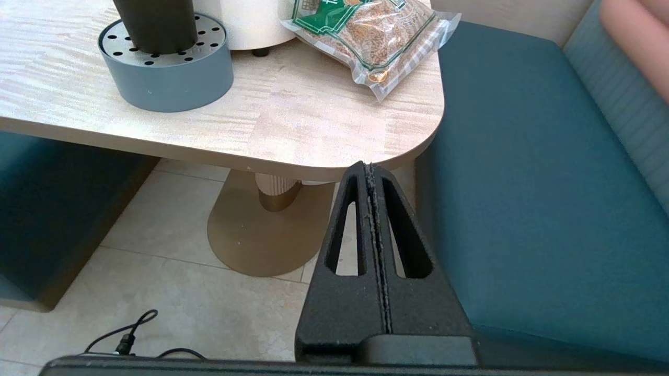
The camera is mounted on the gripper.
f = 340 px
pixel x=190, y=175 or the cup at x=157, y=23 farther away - Pixel x=190, y=175
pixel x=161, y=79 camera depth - 30.2 cm
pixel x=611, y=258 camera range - 59.9 cm
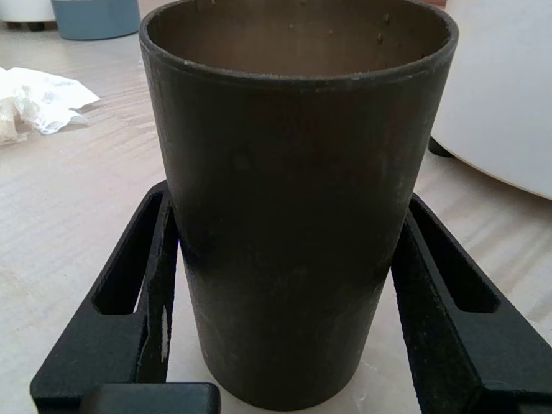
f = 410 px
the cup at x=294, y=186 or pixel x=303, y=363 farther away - Pixel x=303, y=363
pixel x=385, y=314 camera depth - 18.7 cm
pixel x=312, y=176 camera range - 6.8 cm
